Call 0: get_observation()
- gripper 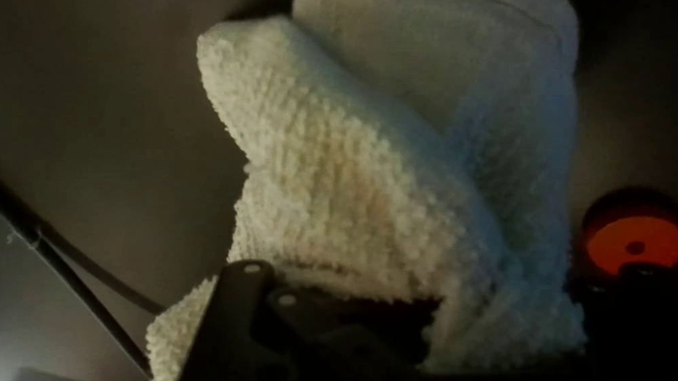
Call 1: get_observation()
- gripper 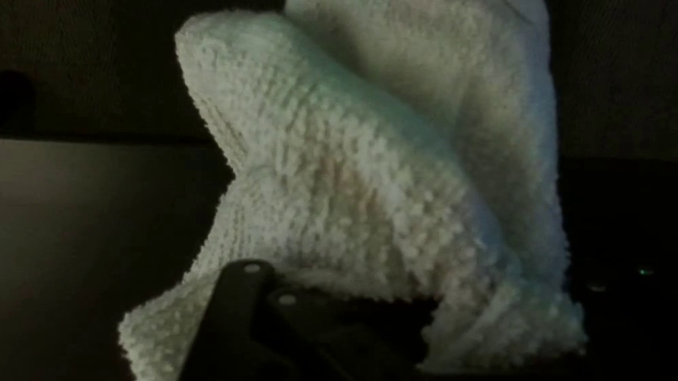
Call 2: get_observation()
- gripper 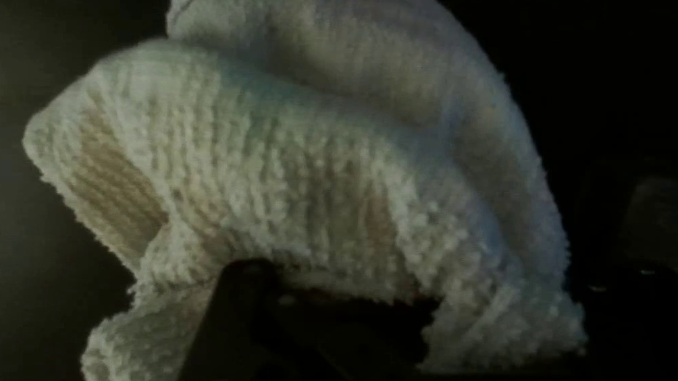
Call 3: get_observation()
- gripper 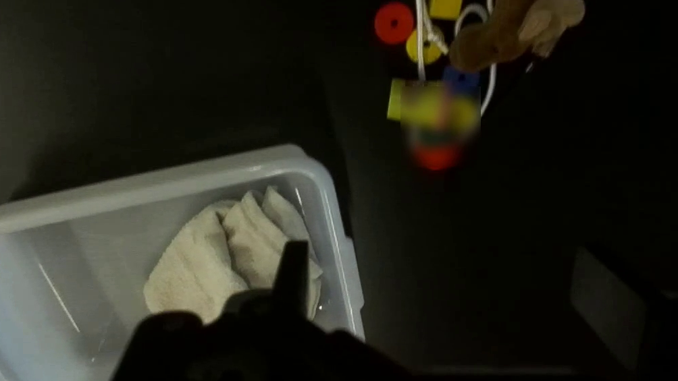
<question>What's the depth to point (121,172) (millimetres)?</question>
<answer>507 mm</answer>
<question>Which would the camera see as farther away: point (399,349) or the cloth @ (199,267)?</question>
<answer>point (399,349)</answer>
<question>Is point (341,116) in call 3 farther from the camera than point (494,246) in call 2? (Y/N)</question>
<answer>Y</answer>
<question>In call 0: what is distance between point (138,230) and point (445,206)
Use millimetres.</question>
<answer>234 mm</answer>
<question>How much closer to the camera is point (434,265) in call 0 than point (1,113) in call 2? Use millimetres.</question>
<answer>47 mm</answer>
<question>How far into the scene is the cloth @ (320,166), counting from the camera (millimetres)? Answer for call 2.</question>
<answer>113 mm</answer>
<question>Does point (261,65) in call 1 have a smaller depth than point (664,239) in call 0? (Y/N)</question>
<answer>Y</answer>
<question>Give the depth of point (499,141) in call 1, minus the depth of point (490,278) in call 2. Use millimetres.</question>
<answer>27 mm</answer>
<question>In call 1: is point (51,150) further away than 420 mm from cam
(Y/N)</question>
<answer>N</answer>
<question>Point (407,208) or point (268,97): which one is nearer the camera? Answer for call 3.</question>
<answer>point (268,97)</answer>
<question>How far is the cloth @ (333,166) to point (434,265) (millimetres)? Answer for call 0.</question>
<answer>34 mm</answer>
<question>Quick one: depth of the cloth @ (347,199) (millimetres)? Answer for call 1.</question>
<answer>122 mm</answer>
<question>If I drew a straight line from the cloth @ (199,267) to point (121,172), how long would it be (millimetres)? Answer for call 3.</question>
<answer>128 mm</answer>
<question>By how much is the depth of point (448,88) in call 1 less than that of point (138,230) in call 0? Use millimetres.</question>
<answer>160 mm</answer>
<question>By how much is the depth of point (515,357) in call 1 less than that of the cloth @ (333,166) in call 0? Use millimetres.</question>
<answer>24 mm</answer>
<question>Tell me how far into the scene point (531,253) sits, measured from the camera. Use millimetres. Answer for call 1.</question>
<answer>122 mm</answer>
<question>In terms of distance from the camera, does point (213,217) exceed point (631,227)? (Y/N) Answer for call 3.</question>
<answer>N</answer>
